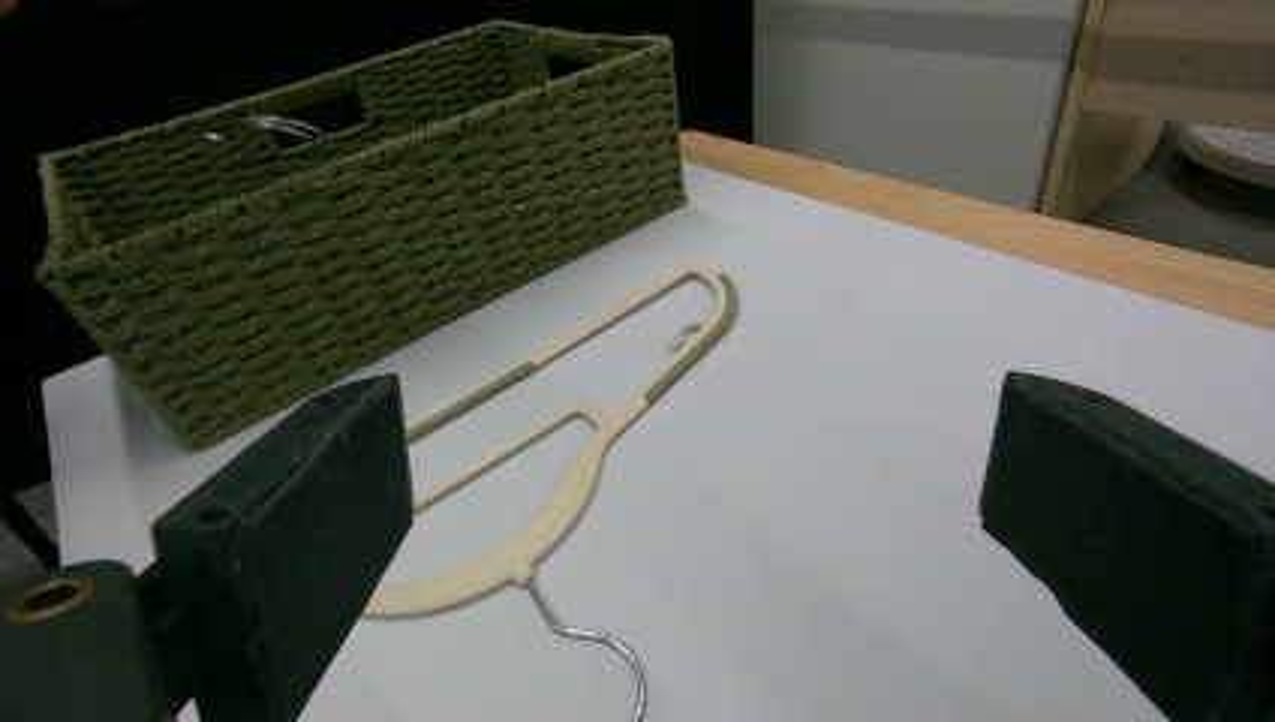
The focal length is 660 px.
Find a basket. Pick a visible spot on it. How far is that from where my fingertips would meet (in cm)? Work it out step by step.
Where the fingertips would meet: pixel (687, 398), depth ≈ 11.2 cm
Basket: pixel (269, 248), depth ≈ 34.5 cm
Ahead = object depth − fingertip depth = 34.5 − 11.2 = 23.3 cm
Right of the fingertips ≈ -20.3 cm
Down from the fingertips ≈ -6.6 cm
Distance = √(ahead² + right² + down²) = √(23.3² + (-20.3)² + (-6.6)²) = 31.6 cm
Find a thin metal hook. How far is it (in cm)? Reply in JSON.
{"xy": [572, 633], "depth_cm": 24.4}
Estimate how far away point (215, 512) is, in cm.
6.1
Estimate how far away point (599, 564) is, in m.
0.267
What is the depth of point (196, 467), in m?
0.353
